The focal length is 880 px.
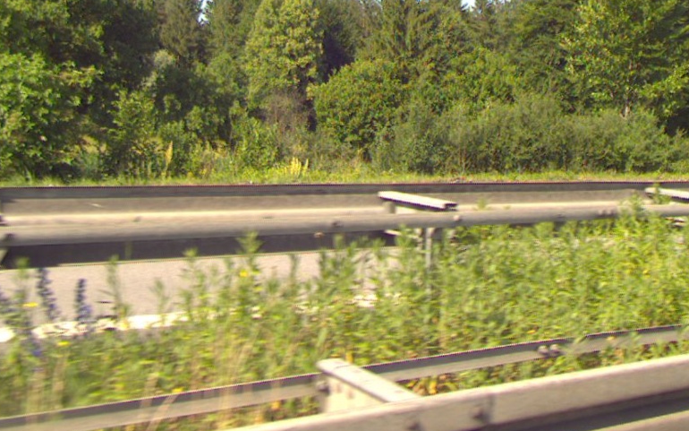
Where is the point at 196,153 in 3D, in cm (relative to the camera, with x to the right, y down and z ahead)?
(-317, -127, 1859)

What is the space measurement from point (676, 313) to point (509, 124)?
1969 centimetres

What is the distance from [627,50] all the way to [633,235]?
83.3ft

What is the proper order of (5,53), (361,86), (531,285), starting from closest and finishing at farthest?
(531,285) → (5,53) → (361,86)

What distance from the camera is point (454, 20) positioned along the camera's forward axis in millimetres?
67621

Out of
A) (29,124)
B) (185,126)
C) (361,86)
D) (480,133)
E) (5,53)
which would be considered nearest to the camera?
(5,53)

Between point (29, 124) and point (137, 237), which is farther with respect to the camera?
point (29, 124)

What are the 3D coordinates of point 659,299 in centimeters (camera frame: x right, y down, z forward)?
(143, 36, 413)

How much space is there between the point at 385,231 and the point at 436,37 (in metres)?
64.7

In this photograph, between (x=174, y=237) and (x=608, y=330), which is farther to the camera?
(x=174, y=237)

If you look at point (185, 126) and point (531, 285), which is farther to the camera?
point (185, 126)

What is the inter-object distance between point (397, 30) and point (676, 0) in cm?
4052

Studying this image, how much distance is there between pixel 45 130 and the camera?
7325 millimetres

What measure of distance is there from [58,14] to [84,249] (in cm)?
415

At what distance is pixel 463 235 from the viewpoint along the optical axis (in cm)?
431

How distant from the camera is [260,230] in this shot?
3808mm

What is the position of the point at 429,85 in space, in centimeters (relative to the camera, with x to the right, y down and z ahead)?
(629, -936, 6566)

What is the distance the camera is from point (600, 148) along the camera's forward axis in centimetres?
2489

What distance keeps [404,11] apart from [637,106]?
139 feet

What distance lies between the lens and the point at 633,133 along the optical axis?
24674 millimetres

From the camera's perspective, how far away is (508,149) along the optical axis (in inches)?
903

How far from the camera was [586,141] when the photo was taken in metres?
24.4

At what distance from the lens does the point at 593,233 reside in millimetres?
4970
